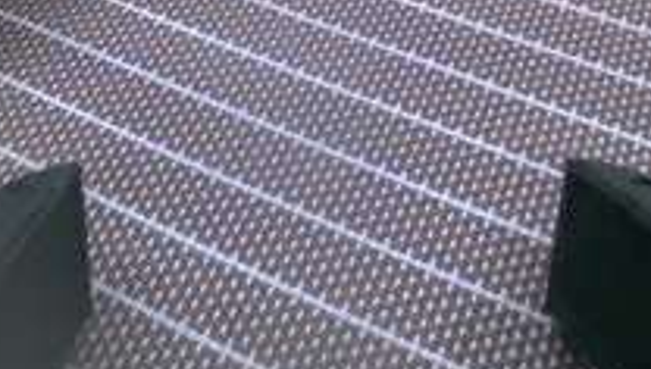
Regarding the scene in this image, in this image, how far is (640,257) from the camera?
0.08 m

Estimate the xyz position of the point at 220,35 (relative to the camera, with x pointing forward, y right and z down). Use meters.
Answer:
(0.130, -0.021, -0.029)

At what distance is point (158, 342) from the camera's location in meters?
0.10

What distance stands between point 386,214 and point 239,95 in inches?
1.36

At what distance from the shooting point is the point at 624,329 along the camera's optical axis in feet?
0.27

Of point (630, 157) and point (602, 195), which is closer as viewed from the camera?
point (602, 195)

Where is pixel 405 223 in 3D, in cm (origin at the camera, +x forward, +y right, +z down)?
(11.3, 1.3, 0.6)

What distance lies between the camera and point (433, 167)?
0.12m

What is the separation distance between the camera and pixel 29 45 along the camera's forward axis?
4.96 inches

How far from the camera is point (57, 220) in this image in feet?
0.25

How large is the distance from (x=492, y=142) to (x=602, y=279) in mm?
42

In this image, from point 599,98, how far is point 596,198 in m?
0.05

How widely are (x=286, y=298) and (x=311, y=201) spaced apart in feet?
0.06

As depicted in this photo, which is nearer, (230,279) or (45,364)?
(45,364)

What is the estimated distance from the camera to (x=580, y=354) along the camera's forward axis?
0.344 ft

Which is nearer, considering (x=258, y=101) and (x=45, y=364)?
(x=45, y=364)

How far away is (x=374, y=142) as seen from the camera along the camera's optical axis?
12.0cm

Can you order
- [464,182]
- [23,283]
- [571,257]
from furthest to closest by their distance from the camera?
[464,182] → [571,257] → [23,283]

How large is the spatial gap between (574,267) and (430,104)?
4.6 cm

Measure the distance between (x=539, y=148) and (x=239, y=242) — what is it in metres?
0.05

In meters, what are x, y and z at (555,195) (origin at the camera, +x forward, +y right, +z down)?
(0.117, 0.038, 0.002)

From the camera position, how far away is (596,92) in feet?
0.42

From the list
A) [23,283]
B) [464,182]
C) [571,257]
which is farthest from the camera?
[464,182]
